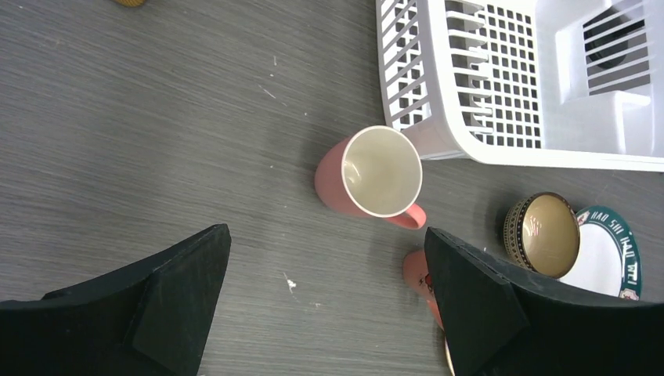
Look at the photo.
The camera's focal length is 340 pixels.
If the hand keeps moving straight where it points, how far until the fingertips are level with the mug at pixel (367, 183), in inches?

Close to 6.6in.

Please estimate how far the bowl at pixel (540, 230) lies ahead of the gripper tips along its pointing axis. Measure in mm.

Around 169mm to go.

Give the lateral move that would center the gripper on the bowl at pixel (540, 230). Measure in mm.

That's 290mm to the right.

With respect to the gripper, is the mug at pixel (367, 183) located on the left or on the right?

From what I can see, right.

